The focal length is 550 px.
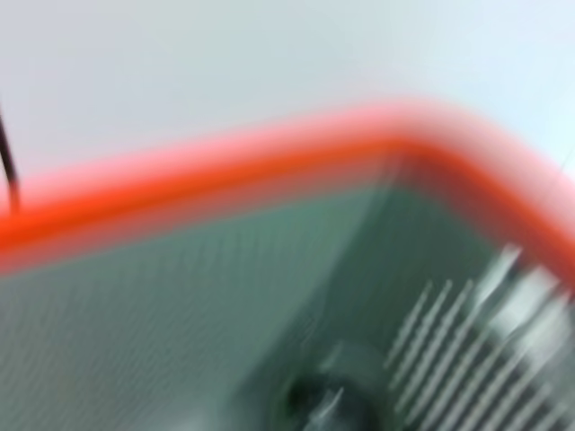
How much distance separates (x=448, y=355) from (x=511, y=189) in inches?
4.37

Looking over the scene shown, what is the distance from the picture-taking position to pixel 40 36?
182 mm

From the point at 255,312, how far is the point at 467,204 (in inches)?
5.31

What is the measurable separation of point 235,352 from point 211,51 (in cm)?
19.9

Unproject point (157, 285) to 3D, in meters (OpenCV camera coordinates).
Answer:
(-0.062, 0.034, 0.275)

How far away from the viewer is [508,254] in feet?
0.902

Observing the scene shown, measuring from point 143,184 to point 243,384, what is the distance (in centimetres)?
19.7

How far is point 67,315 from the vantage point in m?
0.259

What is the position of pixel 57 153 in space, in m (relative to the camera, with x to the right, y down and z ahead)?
(-0.086, -0.025, 0.212)

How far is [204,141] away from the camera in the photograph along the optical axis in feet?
0.804

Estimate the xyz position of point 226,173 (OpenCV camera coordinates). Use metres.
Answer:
(-0.026, -0.021, 0.253)

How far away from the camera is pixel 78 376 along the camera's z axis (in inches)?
11.50

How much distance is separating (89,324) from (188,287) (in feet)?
0.166

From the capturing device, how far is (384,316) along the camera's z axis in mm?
347

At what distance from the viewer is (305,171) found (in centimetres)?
27.3

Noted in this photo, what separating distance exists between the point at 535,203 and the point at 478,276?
0.176ft

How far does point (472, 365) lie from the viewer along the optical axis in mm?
309

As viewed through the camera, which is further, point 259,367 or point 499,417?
point 259,367

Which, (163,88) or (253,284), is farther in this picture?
(253,284)

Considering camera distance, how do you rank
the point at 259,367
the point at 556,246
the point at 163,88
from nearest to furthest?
the point at 163,88 → the point at 556,246 → the point at 259,367

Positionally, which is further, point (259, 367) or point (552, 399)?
point (259, 367)

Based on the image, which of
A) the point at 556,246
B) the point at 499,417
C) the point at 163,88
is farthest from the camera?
the point at 499,417

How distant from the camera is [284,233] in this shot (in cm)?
29.3
